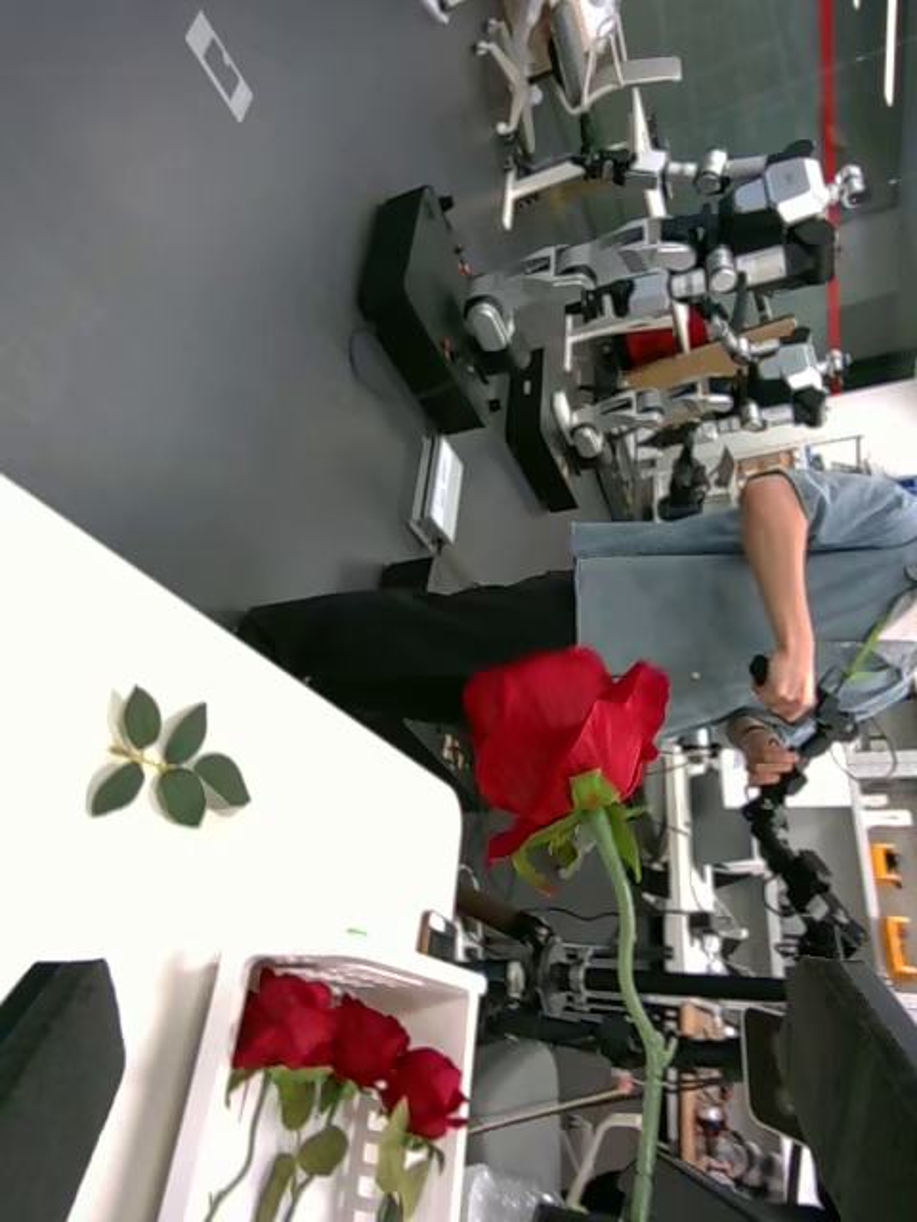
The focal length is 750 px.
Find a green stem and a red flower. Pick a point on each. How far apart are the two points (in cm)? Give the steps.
Green stem: pixel (266, 1083), depth ≈ 59.2 cm
Red flower: pixel (430, 1089), depth ≈ 63.3 cm
Difference across the image ≈ 13.3 cm
Depth difference = 63.3 − 59.2 = 4.1 cm
Straight-line distance = √(difference across the image² + depth difference²) = √(13.3² + 4.1²) = 13.9 cm
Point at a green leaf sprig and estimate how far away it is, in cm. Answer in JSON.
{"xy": [182, 783], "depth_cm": 56.3}
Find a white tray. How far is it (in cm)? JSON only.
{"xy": [211, 1142], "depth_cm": 50.1}
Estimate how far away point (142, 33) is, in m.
1.679
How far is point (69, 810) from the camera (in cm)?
48.0
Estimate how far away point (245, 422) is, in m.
1.848
